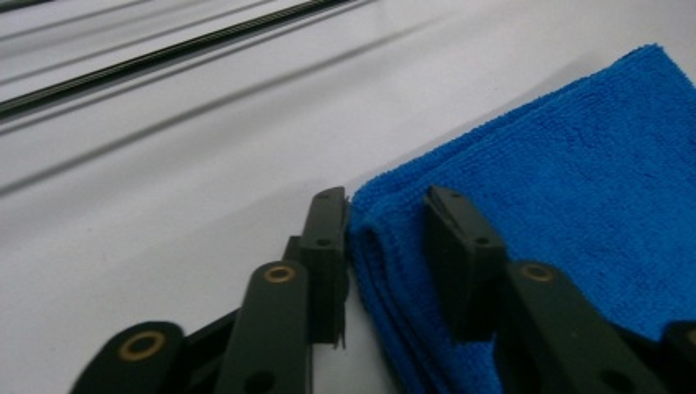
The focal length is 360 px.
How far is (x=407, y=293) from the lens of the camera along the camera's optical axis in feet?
0.274

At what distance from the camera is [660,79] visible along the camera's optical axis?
0.133 metres

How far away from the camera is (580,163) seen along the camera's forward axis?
0.112 meters

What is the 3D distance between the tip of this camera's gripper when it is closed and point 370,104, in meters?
0.049

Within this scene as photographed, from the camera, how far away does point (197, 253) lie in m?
0.105

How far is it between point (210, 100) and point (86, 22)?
57mm

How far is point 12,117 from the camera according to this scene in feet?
0.369

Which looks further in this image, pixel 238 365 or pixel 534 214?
pixel 534 214

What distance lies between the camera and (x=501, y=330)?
6.9cm

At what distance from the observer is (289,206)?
11.6 cm

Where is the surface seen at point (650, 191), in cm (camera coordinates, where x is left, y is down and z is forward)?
(-9.7, -0.2, 11.3)

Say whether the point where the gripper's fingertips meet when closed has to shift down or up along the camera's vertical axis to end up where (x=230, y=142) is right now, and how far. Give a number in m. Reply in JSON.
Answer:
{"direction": "up", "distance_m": 0.026}

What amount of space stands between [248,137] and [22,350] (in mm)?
84

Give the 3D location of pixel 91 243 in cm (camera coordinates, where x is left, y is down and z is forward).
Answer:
(7.4, 1.3, 10.2)

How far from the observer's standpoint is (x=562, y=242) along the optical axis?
100mm

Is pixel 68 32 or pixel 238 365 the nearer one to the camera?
pixel 238 365

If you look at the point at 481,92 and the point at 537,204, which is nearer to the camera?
the point at 537,204

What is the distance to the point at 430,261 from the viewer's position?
0.282ft

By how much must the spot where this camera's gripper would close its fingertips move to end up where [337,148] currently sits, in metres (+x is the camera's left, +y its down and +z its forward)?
(0.013, -0.025, 0.013)

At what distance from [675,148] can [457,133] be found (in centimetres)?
7.3

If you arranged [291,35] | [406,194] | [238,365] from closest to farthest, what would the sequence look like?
[238,365]
[406,194]
[291,35]

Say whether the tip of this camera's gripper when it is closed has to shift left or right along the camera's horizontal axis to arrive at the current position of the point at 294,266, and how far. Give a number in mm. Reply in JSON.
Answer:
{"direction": "left", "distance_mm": 20}

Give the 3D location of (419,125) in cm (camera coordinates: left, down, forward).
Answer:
(-2.7, -2.7, 13.6)

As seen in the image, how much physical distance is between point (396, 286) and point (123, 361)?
0.179 ft

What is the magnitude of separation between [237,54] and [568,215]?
12.6 cm

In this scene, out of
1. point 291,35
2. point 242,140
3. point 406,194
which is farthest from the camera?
point 291,35

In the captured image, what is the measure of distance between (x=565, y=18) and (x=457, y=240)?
16.4 cm
